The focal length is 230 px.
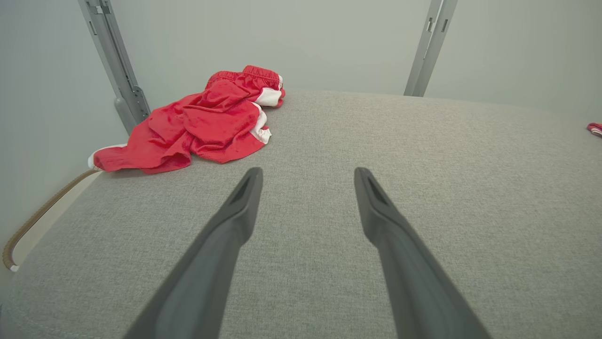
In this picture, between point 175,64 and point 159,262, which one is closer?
point 159,262

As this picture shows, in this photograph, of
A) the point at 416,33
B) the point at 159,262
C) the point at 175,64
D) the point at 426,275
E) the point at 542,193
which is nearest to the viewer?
the point at 426,275

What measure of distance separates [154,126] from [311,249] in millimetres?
279

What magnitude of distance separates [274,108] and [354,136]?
0.155m

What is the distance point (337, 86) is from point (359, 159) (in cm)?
57.2

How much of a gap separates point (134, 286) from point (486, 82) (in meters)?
1.045

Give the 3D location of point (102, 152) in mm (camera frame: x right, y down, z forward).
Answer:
(-255, -11, 287)

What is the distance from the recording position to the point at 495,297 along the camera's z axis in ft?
0.614

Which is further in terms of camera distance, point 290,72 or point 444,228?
point 290,72

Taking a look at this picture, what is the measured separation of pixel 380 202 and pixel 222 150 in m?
0.255

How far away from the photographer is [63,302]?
17.4 cm

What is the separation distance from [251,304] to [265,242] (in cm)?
5.2

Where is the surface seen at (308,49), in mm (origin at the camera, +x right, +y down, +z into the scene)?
(25, -363, 738)

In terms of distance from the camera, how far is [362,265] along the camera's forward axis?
0.202m

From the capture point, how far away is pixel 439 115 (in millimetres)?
416

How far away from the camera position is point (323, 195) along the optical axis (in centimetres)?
25.3

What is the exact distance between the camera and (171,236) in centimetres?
21.5

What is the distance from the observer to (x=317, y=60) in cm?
75.8

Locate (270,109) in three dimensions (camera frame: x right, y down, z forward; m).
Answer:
(-0.053, -0.091, 0.405)

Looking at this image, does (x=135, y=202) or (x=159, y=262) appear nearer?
(x=159, y=262)

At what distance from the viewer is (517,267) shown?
0.201 m

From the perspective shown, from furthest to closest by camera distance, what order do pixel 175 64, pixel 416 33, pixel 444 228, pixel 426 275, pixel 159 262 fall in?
pixel 175 64 → pixel 416 33 → pixel 444 228 → pixel 159 262 → pixel 426 275

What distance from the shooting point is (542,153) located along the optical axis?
1.069 ft
